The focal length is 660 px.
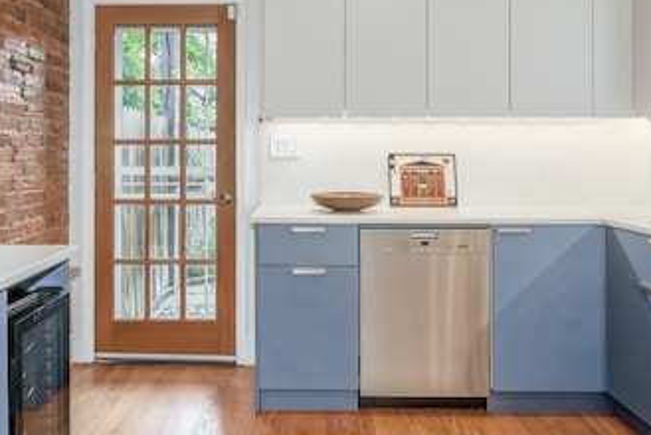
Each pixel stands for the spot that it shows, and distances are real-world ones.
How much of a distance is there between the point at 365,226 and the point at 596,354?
4.01 ft

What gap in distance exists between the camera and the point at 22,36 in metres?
2.99

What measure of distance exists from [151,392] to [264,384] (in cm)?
65

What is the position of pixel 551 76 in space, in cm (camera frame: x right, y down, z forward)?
(115, -73, 337)

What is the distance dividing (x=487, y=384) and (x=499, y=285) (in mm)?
472

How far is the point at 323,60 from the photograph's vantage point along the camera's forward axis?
3.31 metres

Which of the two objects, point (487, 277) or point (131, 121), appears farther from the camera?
point (131, 121)

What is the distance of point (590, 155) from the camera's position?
146 inches

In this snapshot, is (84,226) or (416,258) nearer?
(416,258)

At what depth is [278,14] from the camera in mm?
3272

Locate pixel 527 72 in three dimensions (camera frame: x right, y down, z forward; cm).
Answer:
(103, -75, 336)

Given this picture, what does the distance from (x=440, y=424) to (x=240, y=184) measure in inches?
63.5

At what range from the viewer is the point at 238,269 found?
3.77 metres

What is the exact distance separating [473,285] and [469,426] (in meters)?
0.62

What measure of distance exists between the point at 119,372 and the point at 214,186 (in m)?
1.15

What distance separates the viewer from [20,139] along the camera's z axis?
3029 millimetres

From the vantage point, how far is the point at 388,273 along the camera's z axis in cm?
312

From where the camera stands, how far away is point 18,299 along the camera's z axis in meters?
1.82

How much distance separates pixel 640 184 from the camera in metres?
3.74

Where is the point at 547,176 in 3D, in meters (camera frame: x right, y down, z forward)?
(1.23, -0.23, 3.72)

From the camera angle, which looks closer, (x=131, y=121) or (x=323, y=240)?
(x=323, y=240)
